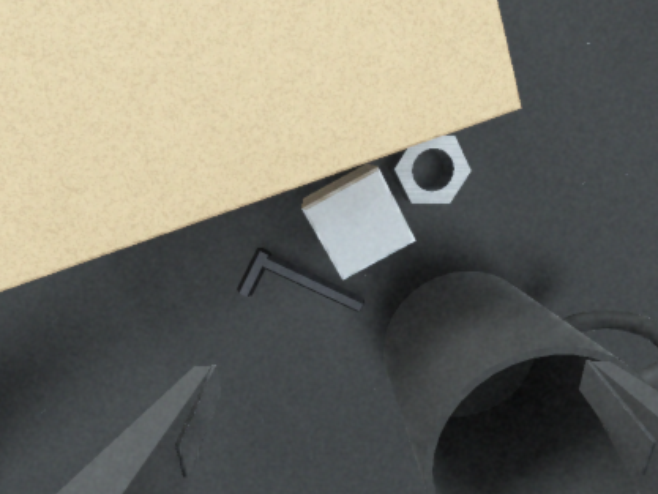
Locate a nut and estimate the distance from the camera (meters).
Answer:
(445, 180), 0.196 meters

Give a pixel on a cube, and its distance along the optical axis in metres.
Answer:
[357,220], 0.172 metres

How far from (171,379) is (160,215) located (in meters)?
0.140

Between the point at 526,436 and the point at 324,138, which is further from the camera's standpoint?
the point at 526,436

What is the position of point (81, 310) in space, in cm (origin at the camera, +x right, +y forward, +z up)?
(-12.9, 21.6, -3.3)

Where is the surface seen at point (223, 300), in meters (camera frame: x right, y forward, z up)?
(-0.056, 0.218, -0.028)

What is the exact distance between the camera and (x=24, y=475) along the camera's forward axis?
23.9 cm

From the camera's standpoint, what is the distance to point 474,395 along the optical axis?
9.21 inches

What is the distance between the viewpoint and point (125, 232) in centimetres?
12.2

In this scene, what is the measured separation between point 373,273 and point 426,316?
0.039m

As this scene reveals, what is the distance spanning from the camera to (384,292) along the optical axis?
8.67 inches

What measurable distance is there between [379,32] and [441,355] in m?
0.120

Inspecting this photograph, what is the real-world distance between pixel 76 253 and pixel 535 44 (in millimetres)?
215

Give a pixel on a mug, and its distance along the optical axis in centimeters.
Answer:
[519, 411], 22.3 centimeters

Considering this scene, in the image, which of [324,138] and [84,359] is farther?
[84,359]

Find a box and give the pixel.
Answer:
(147,40)

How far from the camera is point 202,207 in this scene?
0.121 metres

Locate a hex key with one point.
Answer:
[297,276]

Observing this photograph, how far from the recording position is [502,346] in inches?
5.66

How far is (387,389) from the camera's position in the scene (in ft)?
0.771

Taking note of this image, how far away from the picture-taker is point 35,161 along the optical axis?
0.116m
